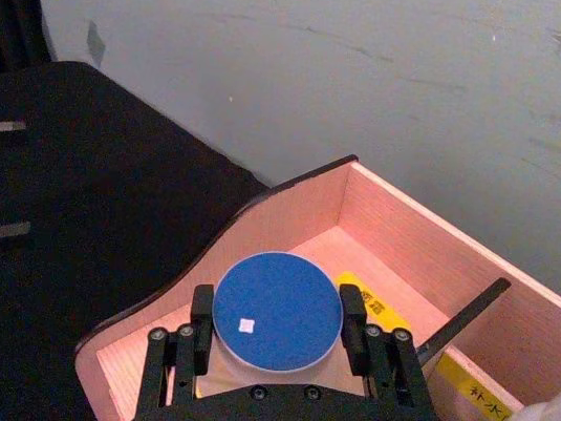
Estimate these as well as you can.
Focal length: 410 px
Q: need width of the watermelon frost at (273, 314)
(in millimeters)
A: 46mm
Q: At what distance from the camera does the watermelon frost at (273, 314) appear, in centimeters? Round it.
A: 15cm
